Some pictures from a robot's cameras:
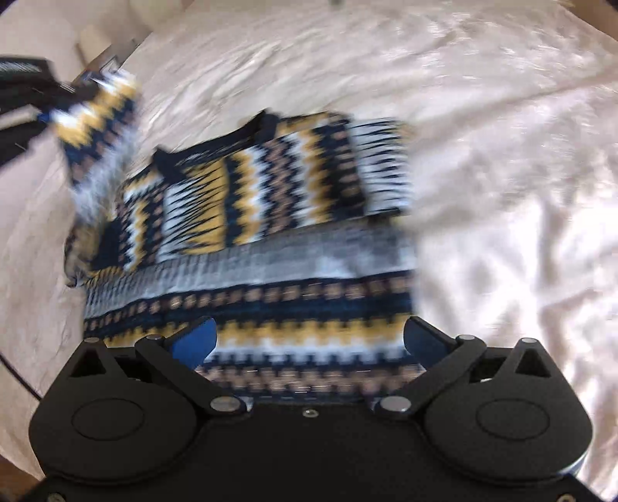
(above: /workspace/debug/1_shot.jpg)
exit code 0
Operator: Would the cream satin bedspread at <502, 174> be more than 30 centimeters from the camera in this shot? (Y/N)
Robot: N.
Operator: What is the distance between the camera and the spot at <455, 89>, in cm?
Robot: About 27.5 centimeters.
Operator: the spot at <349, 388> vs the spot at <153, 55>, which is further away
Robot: The spot at <153, 55>.
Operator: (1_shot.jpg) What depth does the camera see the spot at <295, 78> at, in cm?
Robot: About 36.2 centimeters.
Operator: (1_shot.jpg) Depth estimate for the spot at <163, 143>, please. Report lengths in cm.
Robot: About 38.3 centimeters.
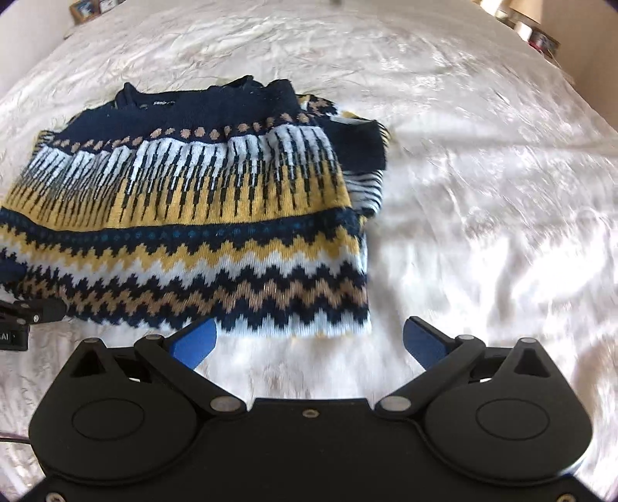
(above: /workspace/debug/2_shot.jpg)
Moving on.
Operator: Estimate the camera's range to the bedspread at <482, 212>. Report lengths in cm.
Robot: About 22.6 centimeters.
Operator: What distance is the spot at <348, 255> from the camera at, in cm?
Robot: About 19.0 centimeters.
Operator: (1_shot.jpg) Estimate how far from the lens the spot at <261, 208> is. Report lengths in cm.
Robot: About 26.1 centimeters.
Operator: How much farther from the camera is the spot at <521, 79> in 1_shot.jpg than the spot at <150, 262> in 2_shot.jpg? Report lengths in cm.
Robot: 7.3 centimeters.
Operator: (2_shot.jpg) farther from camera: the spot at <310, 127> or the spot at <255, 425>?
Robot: The spot at <310, 127>.
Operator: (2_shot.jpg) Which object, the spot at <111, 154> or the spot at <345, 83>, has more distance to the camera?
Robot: The spot at <345, 83>.
